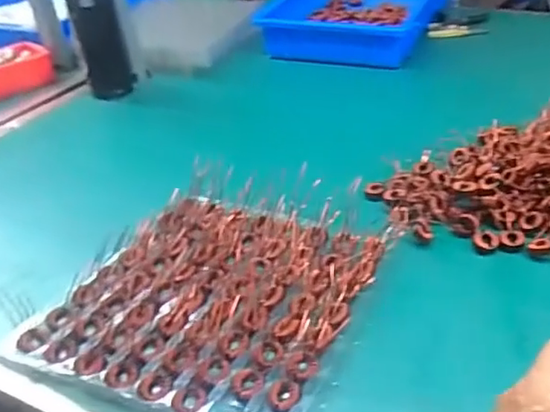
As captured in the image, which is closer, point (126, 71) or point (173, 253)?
point (173, 253)

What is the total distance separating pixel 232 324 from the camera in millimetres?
530

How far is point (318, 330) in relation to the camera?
505 millimetres

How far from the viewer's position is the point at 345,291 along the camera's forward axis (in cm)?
54.5

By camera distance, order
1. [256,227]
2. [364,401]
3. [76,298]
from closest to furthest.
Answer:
[364,401], [76,298], [256,227]

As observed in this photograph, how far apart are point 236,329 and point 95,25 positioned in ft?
2.24

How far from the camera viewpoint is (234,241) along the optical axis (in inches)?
24.86

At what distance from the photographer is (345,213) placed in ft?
2.11

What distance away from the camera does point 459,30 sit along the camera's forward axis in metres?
1.17

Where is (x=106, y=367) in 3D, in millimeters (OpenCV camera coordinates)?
(-144, 139, 507)

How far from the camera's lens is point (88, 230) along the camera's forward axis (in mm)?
828

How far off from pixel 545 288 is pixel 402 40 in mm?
660

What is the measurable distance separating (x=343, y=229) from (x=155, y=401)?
270mm

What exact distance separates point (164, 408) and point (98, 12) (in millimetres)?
746

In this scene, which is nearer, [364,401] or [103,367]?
[364,401]

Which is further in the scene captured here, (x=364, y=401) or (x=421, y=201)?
(x=421, y=201)

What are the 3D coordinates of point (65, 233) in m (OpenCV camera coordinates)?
(-0.279, 0.038, 0.813)

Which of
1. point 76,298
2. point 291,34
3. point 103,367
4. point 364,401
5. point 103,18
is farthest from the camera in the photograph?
point 291,34

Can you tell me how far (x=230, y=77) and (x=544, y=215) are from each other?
737 mm

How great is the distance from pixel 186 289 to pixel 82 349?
109 mm

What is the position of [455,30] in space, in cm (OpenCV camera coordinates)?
(36.7, -35.4, 116.8)

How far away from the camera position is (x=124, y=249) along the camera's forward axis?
648mm

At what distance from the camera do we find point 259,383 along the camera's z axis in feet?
1.55
